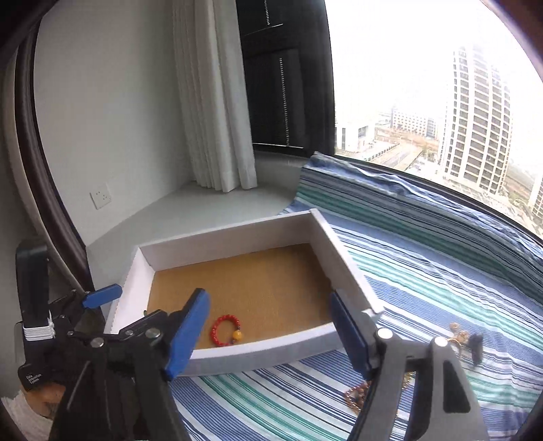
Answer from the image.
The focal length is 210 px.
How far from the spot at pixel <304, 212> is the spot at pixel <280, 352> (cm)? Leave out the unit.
33.5
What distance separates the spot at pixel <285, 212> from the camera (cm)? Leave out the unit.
69.9
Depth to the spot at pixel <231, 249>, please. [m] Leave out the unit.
0.533
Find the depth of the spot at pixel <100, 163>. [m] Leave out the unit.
0.627
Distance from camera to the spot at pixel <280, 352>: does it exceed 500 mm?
no
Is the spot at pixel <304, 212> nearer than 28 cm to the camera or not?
no
